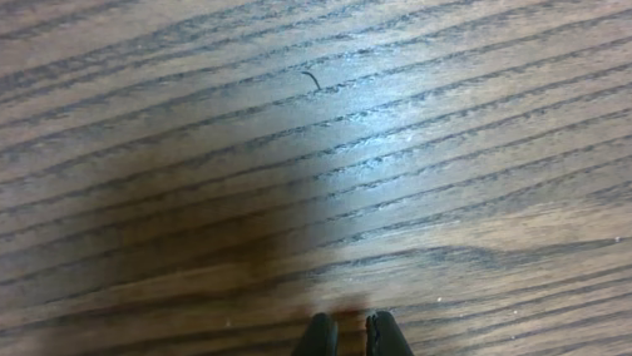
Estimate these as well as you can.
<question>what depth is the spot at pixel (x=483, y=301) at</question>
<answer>0.109 m.</answer>
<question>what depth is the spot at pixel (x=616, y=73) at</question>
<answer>0.114 m.</answer>
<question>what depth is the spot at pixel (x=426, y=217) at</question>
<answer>0.108 m.</answer>
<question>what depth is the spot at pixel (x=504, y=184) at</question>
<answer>0.110 m.</answer>
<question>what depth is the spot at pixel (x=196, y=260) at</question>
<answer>0.103 m.</answer>
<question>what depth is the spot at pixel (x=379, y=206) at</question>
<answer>0.107 m.</answer>
